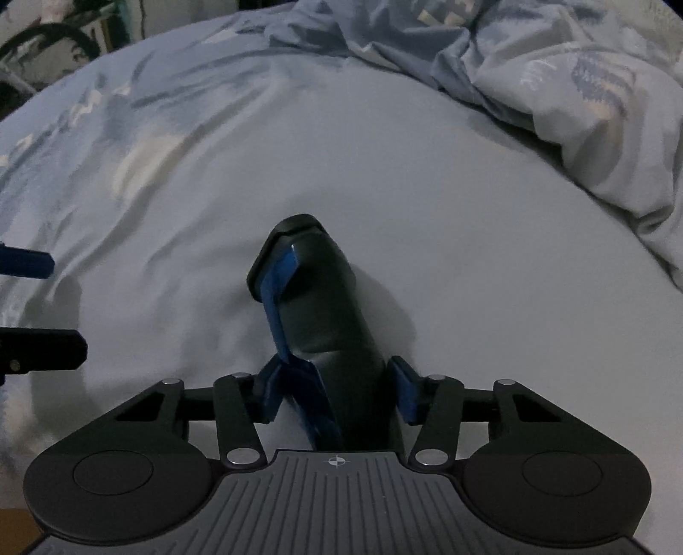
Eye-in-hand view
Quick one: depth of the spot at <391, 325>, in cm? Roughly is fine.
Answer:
17 centimeters
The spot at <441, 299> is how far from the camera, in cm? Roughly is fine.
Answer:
19 centimeters
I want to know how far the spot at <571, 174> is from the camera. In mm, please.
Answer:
275 millimeters
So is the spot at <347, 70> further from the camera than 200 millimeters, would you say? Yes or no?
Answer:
yes
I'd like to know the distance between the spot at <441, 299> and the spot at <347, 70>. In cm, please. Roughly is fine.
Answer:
33 centimeters
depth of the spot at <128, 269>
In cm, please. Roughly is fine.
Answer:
17 centimeters
